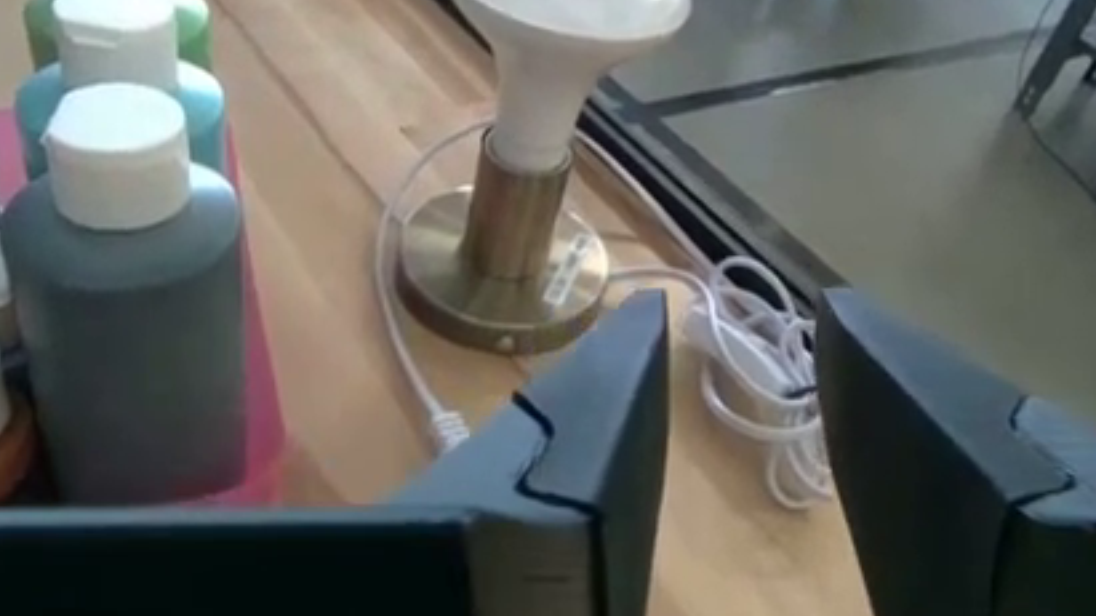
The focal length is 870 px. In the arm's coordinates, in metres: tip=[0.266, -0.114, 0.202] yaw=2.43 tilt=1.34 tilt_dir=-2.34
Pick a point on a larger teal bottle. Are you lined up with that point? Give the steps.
Larger teal bottle: at (110, 14)
Going straight down, the gripper lands: below the picture
Gap right in the picture ≈ -0.147 m
Gap up in the picture ≈ 0.123 m
Picture right, in the arm's axes = (cos(yaw), sin(yaw)) = (cos(2.43), sin(2.43)) = (-0.757, 0.653)
Picture up, in the arm's axes = (-sin(yaw), cos(yaw)) = (-0.653, -0.757)
Move = gap right × picture right + gap up × picture up = -0.147 × (-0.757, 0.653) + 0.123 × (-0.653, -0.757) = (0.031, -0.189) m
New position = tip + move = (0.266, -0.114) + (0.031, -0.189) = (0.297, -0.303) m
Distance to move = √(0.031² + (-0.189)²) = 0.192 m
Lined up (within 0.02 m)? 0.192 ≥ 0.02, so no
